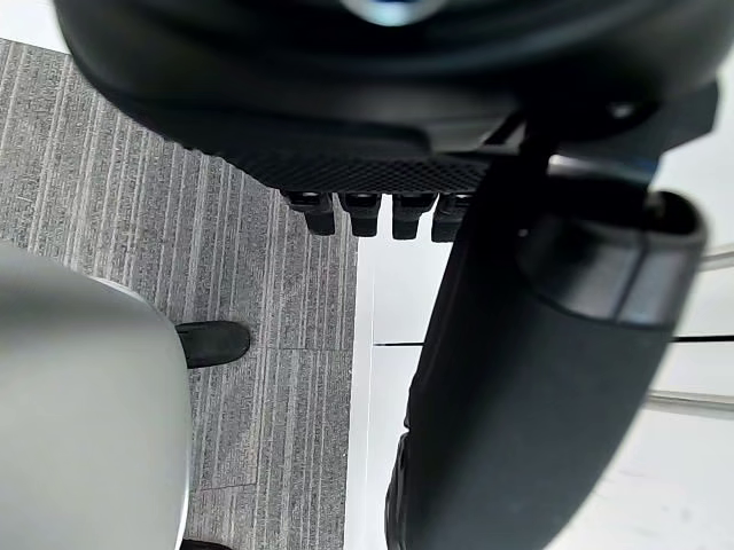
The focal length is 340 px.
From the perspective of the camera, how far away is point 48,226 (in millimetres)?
491

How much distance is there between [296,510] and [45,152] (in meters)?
0.676

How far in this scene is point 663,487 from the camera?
173 millimetres

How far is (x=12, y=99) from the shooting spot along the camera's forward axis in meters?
0.488

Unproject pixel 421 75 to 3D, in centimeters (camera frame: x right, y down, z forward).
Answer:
(0.4, -2.6, 4.1)

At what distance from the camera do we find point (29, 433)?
0.108 metres

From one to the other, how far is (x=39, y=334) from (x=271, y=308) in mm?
472

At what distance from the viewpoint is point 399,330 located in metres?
0.469

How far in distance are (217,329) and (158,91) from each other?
0.556 metres

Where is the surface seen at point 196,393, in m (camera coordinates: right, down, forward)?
(-0.293, 0.157, 0.534)

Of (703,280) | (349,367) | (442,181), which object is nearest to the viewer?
(442,181)

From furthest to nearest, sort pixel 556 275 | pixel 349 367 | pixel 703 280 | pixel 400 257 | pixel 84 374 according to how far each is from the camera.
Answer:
pixel 349 367 > pixel 400 257 > pixel 703 280 > pixel 84 374 > pixel 556 275

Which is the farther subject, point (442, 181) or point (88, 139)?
point (88, 139)

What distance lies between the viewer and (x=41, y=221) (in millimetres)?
488

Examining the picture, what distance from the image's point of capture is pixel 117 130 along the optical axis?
0.541 meters

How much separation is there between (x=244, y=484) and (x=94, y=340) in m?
0.493

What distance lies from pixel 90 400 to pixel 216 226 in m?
0.497

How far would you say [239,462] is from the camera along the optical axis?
54.1cm

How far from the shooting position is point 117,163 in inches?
21.07

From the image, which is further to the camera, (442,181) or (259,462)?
(259,462)

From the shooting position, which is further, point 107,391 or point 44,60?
point 44,60

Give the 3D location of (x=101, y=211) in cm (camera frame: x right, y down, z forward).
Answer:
(-43.2, -12.5, 51.9)

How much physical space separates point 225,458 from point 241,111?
610 mm
